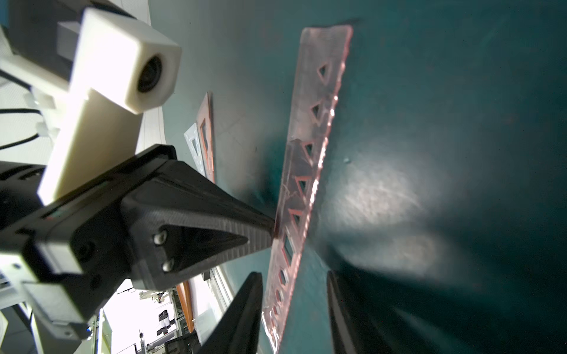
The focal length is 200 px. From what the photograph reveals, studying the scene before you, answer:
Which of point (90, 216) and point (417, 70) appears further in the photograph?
point (90, 216)

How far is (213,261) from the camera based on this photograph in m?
0.120

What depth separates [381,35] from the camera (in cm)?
6.7

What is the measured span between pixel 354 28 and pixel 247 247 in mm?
112

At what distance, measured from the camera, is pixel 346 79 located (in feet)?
0.259

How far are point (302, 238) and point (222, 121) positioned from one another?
0.131 meters

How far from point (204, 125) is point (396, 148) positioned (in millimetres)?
218

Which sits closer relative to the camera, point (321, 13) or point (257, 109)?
point (321, 13)

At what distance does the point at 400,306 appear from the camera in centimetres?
7.4

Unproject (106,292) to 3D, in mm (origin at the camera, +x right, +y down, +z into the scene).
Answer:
(-89, 55, 97)

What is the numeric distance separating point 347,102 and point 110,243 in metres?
0.121

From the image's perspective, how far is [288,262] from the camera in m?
0.125

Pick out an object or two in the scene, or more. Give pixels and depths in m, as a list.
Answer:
- ruler (309, 147): 0.099 m

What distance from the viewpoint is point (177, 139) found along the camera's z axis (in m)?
0.390

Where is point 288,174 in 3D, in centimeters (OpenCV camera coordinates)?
(0.0, 0.1, 11.4)

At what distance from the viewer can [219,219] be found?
0.108 m

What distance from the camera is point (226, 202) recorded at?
4.62 inches

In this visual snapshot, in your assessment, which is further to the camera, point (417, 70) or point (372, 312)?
point (372, 312)
